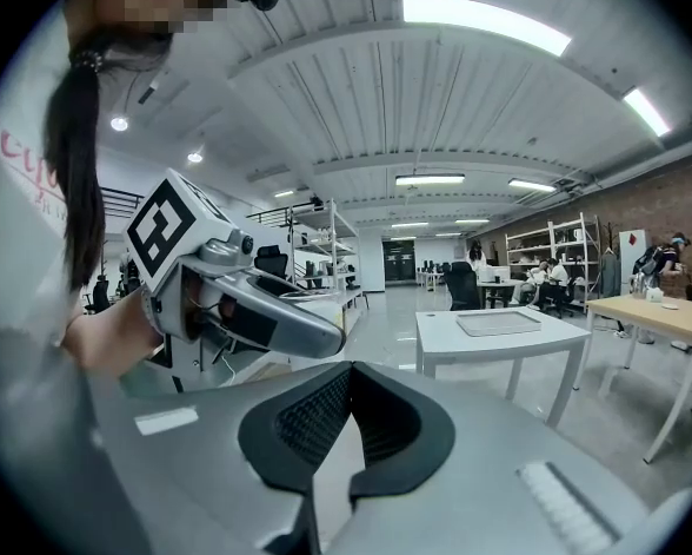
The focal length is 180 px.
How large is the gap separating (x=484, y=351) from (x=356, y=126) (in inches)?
97.93

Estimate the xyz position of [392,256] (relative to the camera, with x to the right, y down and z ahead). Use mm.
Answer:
(1423, -657, 5312)

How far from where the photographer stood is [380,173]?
2951 mm

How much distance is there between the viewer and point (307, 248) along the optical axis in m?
2.278

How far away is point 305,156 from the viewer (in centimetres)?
224.2

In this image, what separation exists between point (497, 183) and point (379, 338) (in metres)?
4.018

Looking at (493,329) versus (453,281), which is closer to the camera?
(493,329)

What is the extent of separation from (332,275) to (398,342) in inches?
49.99

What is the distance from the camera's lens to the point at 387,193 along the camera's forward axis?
388.7 centimetres

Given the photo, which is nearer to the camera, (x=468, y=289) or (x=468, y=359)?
(x=468, y=359)

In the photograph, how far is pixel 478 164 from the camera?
207.7cm

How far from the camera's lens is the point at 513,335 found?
1.718 ft

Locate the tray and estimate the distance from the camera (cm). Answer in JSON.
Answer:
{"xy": [497, 323], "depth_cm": 64.5}

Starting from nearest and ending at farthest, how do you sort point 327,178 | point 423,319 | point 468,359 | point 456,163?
point 468,359, point 423,319, point 456,163, point 327,178

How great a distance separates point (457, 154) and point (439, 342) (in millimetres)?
2831

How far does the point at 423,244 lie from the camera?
16.631 feet

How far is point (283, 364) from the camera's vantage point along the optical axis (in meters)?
1.527

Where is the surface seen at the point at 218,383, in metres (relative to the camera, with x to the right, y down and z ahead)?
(-0.945, 0.765, 1.036)
